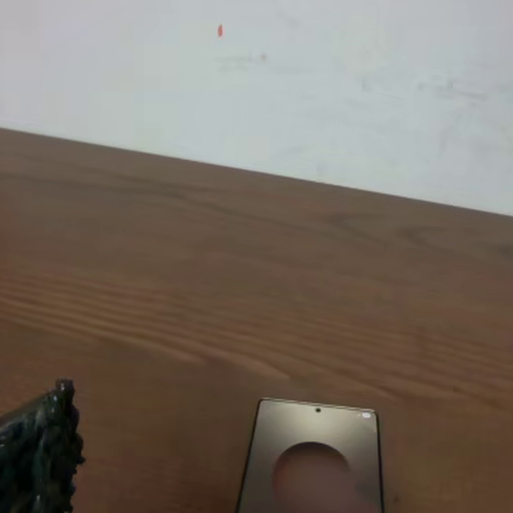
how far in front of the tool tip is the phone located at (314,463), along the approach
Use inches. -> about 4 inches
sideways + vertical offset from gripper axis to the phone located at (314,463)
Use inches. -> 0 inches left, 6 inches down
